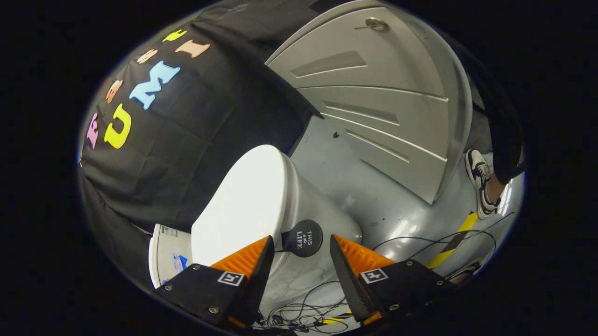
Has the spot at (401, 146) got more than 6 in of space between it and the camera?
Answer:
Yep
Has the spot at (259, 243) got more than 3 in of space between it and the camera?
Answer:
Yep
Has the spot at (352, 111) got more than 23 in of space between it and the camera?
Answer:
Nope
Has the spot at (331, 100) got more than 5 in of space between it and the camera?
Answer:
Yep
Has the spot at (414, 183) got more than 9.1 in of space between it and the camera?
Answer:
Yep
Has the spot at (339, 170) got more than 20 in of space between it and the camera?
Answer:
Yep
